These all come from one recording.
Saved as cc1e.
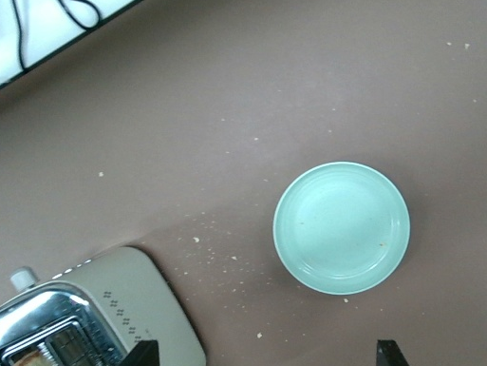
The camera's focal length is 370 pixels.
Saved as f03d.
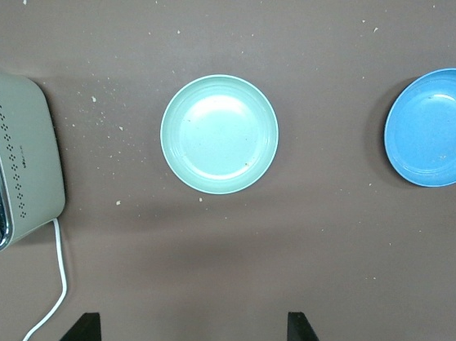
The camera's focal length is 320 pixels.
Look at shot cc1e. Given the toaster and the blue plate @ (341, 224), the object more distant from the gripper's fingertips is the blue plate.
